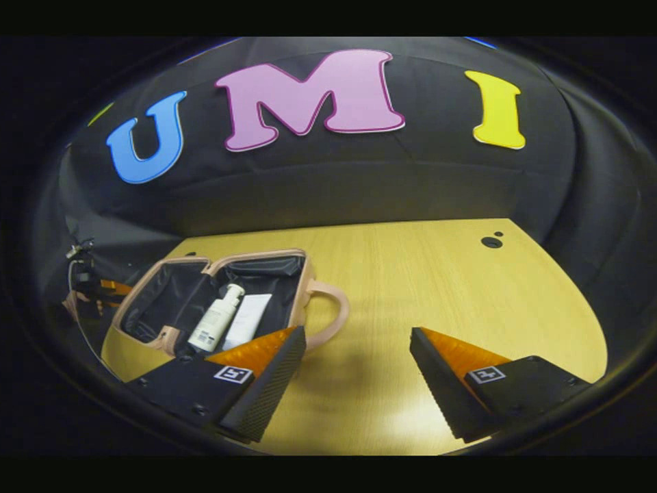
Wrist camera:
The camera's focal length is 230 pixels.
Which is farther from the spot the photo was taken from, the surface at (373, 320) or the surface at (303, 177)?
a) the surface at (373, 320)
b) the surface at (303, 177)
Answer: b
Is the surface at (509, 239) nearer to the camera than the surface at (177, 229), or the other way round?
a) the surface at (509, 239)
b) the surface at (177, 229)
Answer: a
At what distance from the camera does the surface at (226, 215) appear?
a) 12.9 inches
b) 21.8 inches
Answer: b
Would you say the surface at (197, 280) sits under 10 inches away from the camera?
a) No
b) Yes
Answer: a
